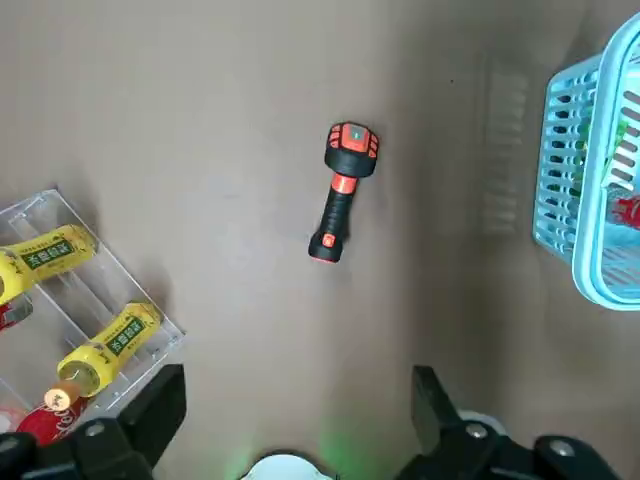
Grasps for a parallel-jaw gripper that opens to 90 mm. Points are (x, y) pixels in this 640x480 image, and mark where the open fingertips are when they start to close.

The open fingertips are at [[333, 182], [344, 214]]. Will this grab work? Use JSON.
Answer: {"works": false, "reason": "too_narrow"}

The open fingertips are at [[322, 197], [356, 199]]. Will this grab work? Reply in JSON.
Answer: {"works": true}

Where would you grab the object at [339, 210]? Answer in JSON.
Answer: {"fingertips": [[322, 189], [359, 196]]}

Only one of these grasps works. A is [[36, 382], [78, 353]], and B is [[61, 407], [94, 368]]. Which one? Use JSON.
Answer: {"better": "B", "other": "slips"}

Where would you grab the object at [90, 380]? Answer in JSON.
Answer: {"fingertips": [[43, 373], [107, 395]]}

